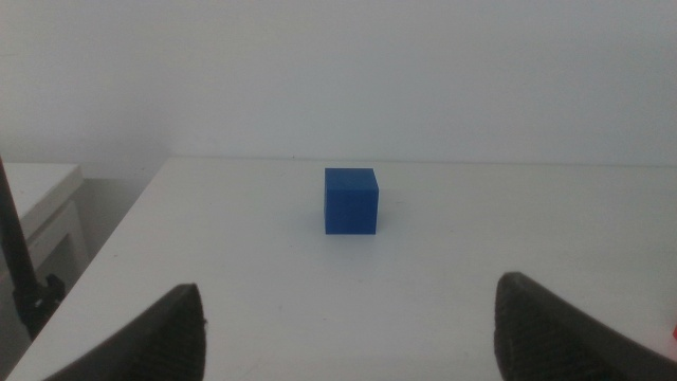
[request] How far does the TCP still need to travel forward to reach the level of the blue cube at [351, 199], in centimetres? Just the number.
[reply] 33.5
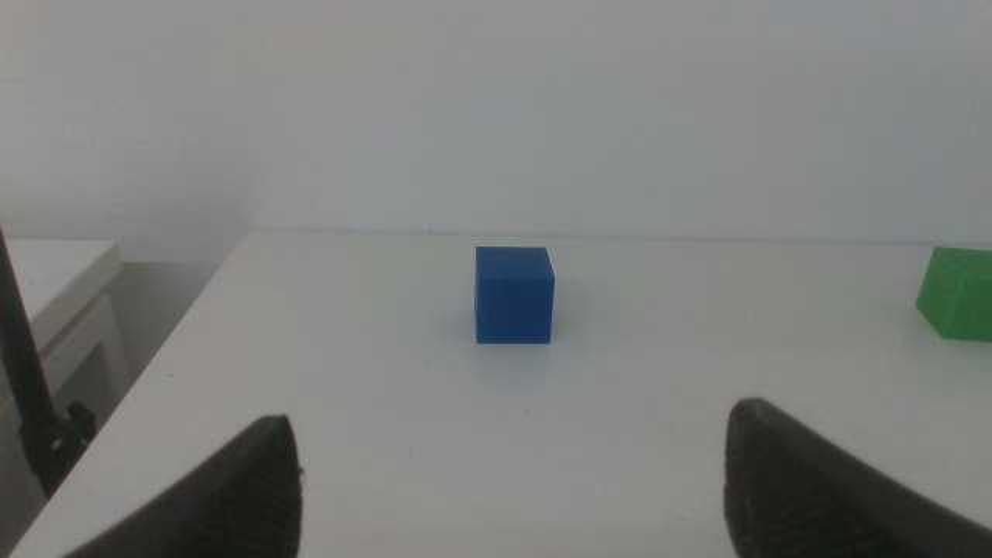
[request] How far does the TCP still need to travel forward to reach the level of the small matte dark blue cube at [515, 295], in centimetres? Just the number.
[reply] 33.4
